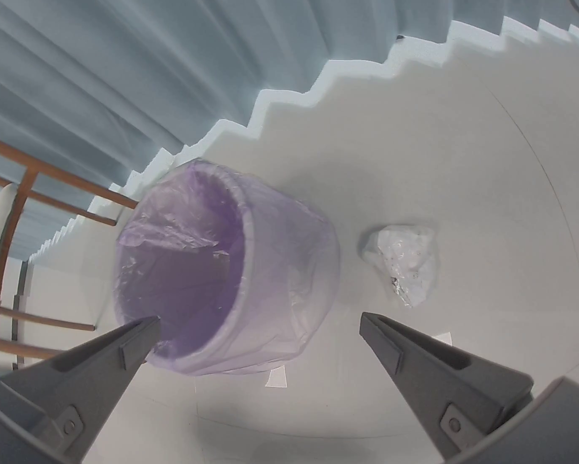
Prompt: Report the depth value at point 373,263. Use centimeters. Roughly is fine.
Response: 33 centimeters

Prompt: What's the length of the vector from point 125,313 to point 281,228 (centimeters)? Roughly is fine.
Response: 22 centimeters

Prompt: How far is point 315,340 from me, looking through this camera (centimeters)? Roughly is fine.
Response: 36 centimeters

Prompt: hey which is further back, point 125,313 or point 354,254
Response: Point 354,254

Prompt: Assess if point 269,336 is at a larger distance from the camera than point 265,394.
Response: No

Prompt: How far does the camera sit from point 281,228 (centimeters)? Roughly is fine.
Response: 21 centimeters

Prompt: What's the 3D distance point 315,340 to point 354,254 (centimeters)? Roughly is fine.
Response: 16 centimeters

